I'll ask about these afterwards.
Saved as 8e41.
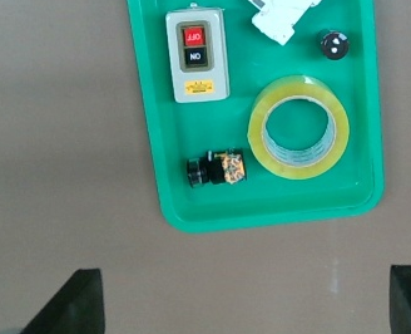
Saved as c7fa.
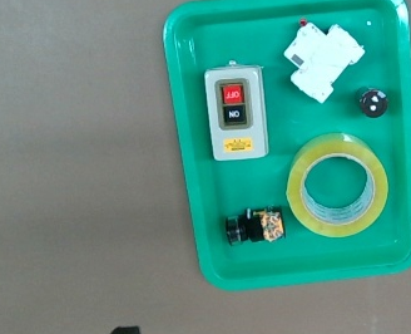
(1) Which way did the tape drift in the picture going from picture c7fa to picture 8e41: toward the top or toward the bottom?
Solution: toward the top
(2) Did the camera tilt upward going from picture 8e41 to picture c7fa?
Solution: yes
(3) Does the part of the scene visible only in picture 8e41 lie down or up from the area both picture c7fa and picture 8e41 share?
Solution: down
